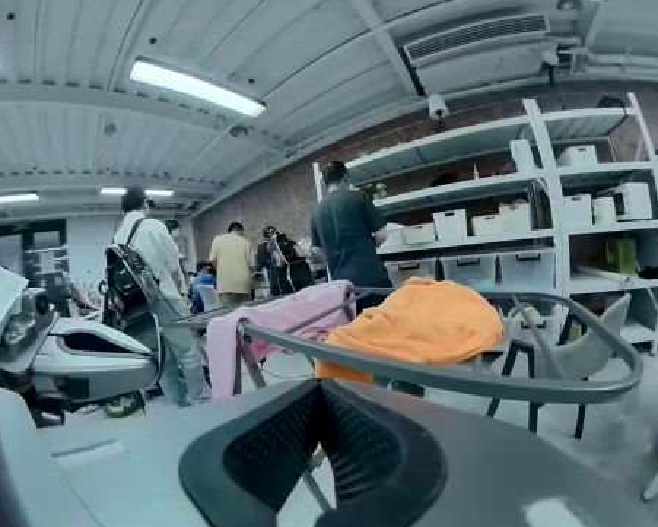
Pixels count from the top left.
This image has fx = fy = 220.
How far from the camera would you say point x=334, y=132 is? The image puts point x=334, y=132 at a depth of 2.62 meters.
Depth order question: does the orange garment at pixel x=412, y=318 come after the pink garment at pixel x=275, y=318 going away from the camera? Nope.
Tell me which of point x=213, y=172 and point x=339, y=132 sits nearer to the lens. Checking point x=213, y=172 against point x=339, y=132, the one with less depth is point x=339, y=132.
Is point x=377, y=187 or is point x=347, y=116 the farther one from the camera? Comparing point x=347, y=116 and point x=377, y=187, the more distant object is point x=347, y=116.
